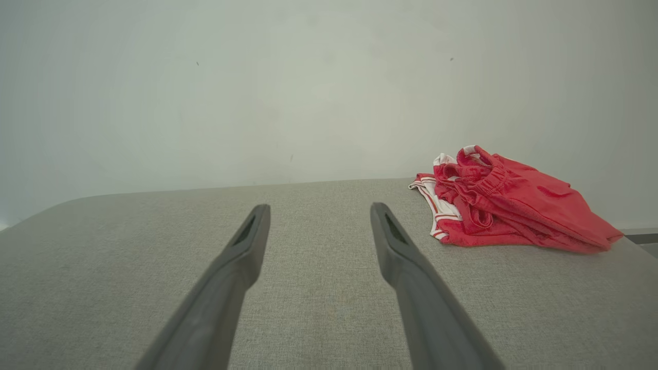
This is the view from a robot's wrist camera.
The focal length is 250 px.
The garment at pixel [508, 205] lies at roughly 27.8cm from the camera.
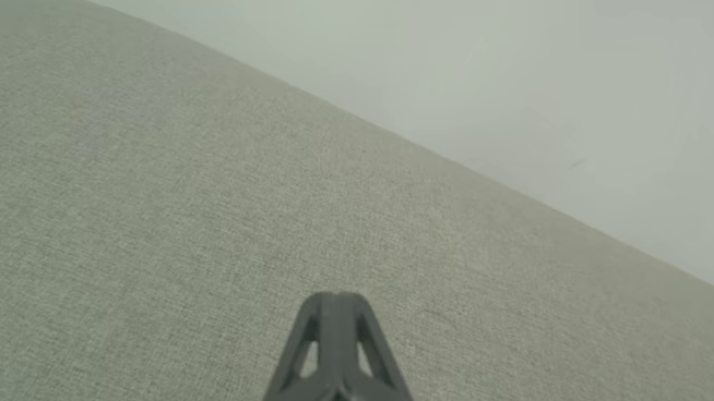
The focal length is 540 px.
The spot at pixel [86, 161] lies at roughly 26.2cm from the camera.
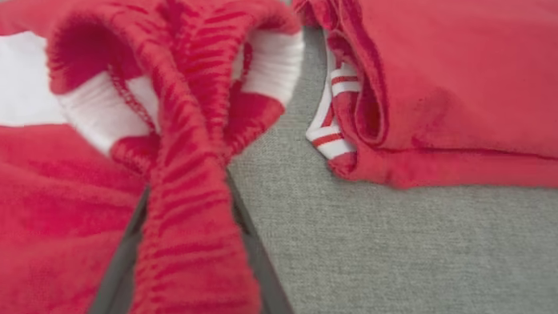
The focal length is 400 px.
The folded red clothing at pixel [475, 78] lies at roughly 17.7cm from the camera.
